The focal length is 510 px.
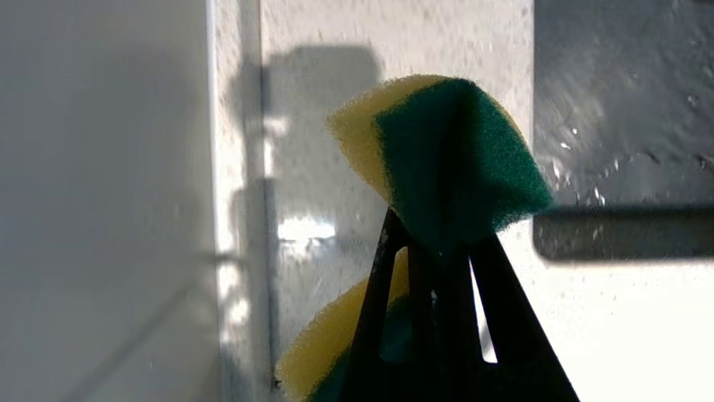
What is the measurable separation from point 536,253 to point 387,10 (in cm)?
16.4

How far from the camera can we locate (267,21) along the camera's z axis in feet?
0.956

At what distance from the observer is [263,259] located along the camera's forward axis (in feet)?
0.966

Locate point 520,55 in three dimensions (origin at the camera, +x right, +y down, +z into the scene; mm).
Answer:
(95, -84, 293)

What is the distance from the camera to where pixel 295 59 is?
293 millimetres

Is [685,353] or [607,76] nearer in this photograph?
[685,353]

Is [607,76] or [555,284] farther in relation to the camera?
[607,76]

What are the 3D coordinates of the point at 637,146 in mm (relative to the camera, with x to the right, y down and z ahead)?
(285, -55, 496)

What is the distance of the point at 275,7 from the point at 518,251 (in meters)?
0.197

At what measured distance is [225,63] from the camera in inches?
10.53

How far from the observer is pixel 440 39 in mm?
292

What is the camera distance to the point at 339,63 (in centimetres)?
29.2

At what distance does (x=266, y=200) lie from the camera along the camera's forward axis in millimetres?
299

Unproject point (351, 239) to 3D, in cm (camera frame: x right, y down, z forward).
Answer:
(-0.3, 2.3, 29.9)

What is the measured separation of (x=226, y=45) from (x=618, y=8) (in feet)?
1.392

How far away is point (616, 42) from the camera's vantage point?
0.500 m

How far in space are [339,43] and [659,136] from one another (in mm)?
377

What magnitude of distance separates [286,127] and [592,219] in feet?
1.083

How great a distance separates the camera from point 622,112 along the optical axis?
49.7cm

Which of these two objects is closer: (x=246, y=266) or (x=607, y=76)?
(x=246, y=266)
